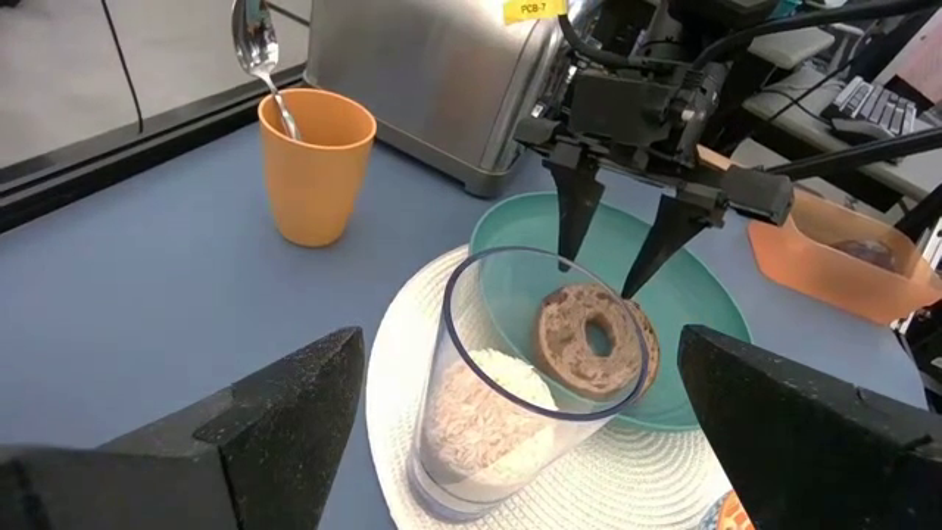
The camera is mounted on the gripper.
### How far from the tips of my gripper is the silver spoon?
30.5 centimetres

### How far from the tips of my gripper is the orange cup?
26.0 centimetres

